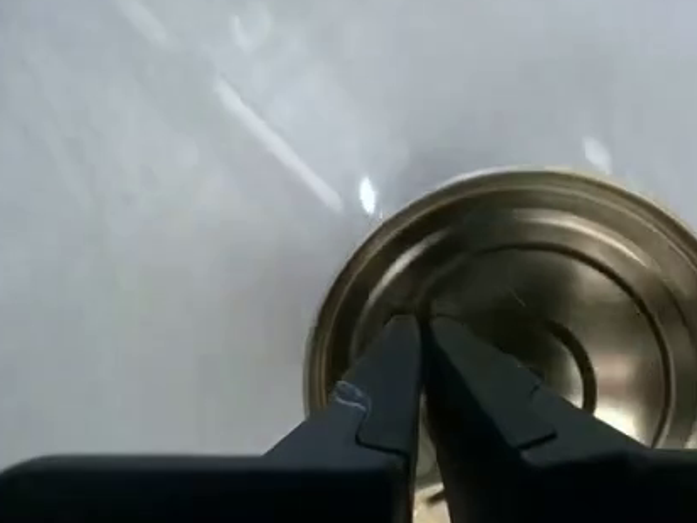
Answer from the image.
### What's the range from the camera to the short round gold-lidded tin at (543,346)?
4.6 in

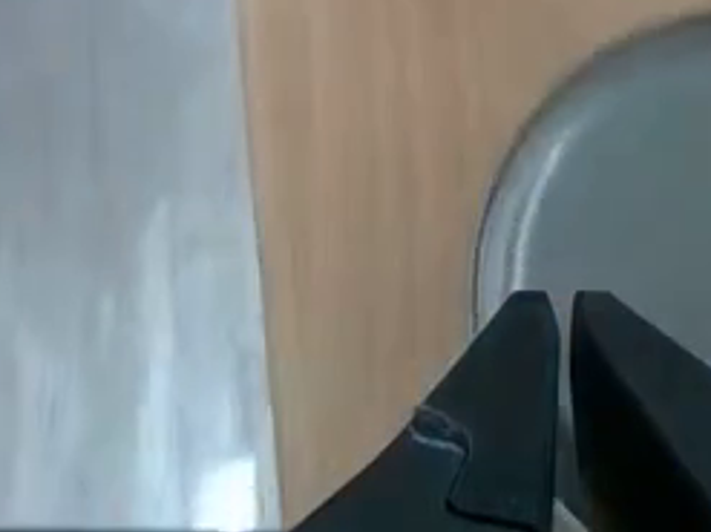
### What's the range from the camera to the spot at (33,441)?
12.6 in

